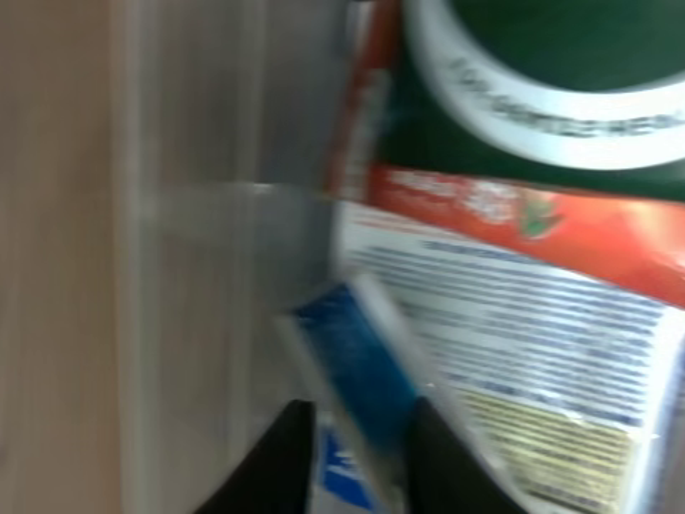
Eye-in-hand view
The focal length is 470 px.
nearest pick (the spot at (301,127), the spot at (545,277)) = the spot at (545,277)
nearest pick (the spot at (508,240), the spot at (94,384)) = the spot at (508,240)
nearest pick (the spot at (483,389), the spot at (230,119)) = the spot at (483,389)
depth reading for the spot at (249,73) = 20.1 cm
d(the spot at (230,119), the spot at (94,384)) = 19.2 cm
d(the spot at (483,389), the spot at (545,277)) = 3.7 cm
